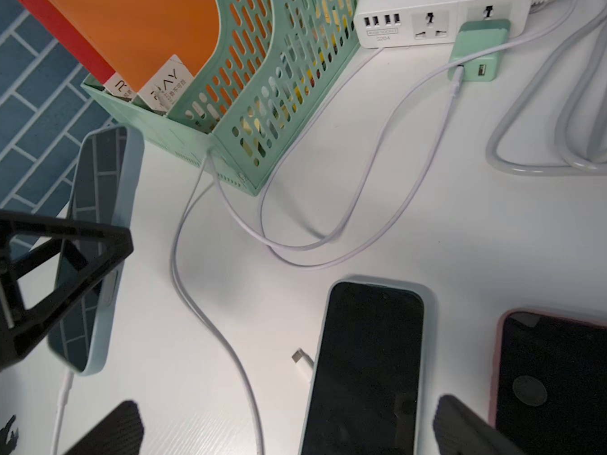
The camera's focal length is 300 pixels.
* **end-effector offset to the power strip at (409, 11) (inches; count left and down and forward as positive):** (-5.0, -5.5, 12.0)
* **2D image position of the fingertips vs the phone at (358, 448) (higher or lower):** higher
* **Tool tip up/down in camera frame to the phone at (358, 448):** down
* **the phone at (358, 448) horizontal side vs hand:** right
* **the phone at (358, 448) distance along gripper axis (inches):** 2.4
